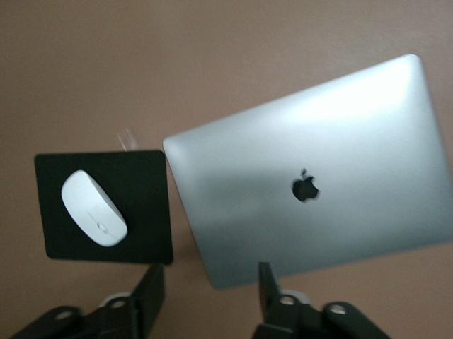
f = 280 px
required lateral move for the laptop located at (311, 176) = Right
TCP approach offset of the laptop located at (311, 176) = 16.2 centimetres
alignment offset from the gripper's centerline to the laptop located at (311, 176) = Right 10.8 centimetres, up 4.3 centimetres
